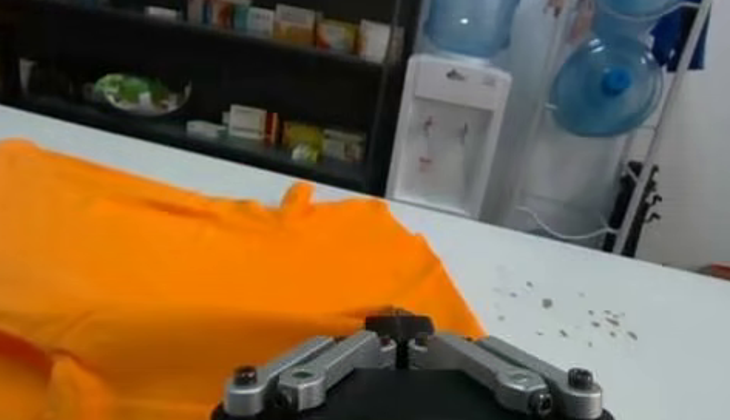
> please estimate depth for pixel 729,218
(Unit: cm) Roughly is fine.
174 centimetres.
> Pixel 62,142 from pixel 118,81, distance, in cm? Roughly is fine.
142 centimetres.
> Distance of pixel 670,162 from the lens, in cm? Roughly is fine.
173 centimetres.
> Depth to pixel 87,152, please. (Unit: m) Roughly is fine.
0.61 metres.
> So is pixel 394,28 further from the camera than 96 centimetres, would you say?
Yep.
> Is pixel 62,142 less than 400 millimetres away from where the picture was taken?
Nope.
